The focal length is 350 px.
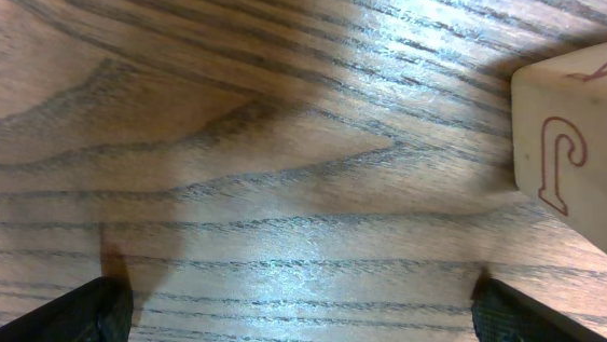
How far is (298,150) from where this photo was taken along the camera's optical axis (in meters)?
0.08

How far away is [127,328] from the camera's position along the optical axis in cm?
9.8

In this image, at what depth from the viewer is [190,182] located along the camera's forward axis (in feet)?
0.27

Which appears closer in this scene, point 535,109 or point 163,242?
point 535,109

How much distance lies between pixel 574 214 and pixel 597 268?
0.148 feet

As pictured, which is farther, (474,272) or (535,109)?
(474,272)

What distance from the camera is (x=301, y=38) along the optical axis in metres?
0.07

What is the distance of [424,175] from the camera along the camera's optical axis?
83mm

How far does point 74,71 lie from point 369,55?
61 millimetres

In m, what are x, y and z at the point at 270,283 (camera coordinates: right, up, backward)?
(-0.009, -0.030, -0.094)

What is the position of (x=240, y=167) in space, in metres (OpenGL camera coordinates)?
(-0.015, 0.001, -0.081)

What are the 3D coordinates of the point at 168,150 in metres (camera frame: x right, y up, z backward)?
(-0.031, 0.005, -0.079)

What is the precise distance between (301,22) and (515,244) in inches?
3.01

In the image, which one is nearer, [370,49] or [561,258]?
[370,49]

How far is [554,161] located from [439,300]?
1.97 inches

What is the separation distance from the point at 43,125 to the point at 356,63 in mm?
70

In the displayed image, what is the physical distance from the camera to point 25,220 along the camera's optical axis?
0.277 ft

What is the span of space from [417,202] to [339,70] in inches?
1.46

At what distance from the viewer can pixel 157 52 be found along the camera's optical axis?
7.0cm

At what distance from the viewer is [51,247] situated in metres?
0.09

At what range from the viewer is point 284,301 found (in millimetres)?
96
